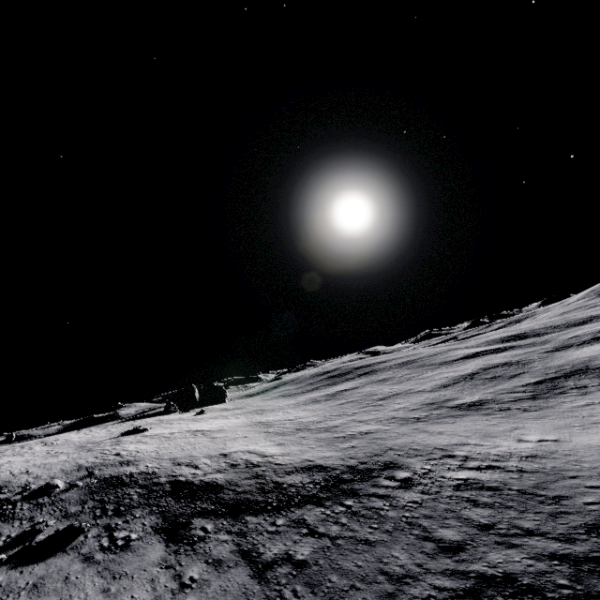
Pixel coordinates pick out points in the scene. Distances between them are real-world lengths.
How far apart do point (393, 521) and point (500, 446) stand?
32.9 ft

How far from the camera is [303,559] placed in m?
13.9

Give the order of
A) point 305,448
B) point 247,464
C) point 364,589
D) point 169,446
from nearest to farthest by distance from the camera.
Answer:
point 364,589, point 247,464, point 305,448, point 169,446

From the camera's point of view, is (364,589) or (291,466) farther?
(291,466)

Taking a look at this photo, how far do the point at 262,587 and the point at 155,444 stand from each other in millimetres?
27266

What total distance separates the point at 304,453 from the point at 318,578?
15131mm

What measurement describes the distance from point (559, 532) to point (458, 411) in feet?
63.3

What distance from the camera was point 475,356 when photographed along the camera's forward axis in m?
64.0

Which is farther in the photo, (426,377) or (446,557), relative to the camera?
(426,377)

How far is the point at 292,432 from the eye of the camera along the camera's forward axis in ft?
117

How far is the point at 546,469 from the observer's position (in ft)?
52.3

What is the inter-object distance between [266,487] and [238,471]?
474 cm

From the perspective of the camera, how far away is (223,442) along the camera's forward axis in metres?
34.1

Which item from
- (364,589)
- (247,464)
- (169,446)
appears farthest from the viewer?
(169,446)

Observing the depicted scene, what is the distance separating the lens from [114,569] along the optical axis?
609 inches

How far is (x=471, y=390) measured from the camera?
122 feet

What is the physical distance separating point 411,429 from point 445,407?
713cm

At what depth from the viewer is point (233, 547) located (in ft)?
51.9

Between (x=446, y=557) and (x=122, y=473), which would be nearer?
(x=446, y=557)

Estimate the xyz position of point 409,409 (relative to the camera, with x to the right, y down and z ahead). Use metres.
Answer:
(12.75, 12.75, 35.03)

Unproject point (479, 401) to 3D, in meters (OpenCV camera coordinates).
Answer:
(18.84, 10.68, 31.48)

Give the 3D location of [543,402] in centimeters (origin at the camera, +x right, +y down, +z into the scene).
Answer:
(2154, 909, 2656)

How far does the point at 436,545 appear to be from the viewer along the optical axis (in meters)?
12.7
